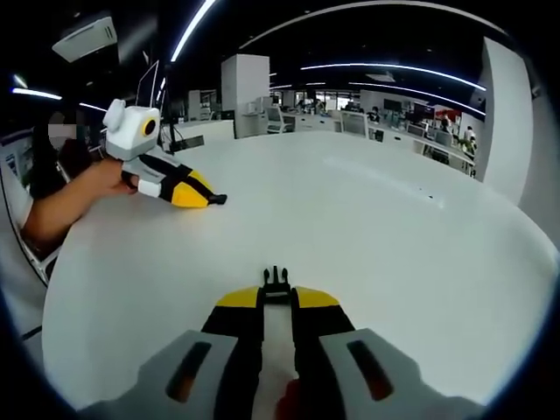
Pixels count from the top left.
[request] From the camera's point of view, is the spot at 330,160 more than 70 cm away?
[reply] No
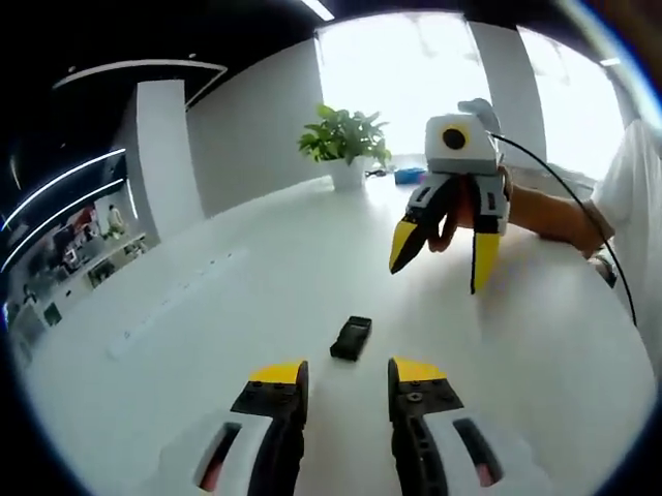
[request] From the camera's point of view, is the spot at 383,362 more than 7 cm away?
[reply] Yes
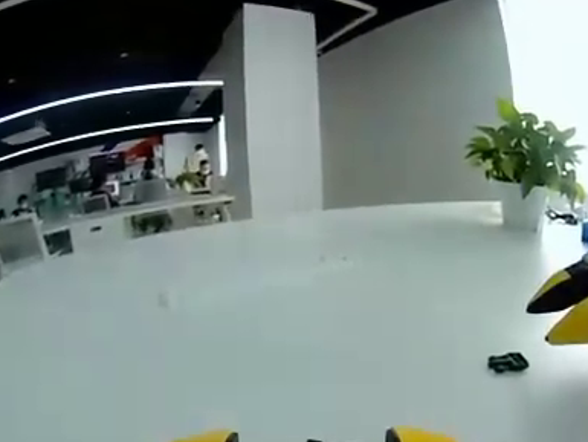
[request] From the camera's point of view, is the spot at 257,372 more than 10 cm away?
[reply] Yes
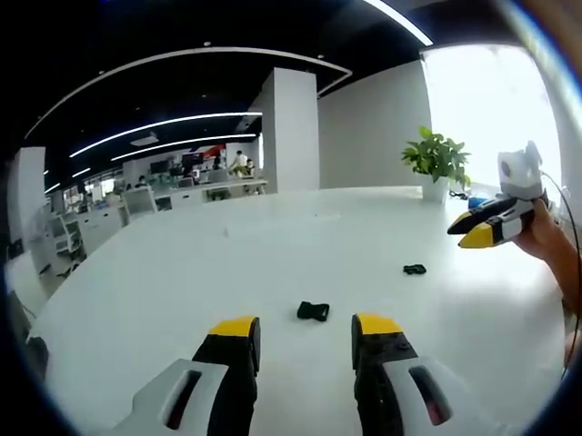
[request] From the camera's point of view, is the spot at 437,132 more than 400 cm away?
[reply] No
